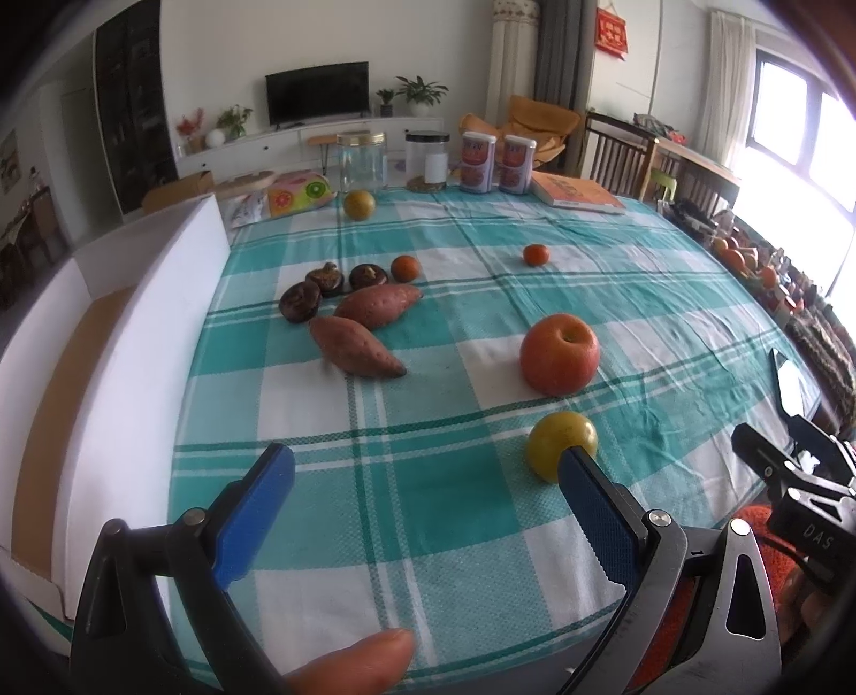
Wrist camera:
the sweet potato at pixel (346, 344) width (m): 0.038
the yellow round fruit at pixel (560, 430) z distance from camera (m): 0.194
real length of the sweet potato at pixel (346, 344) (m): 0.082
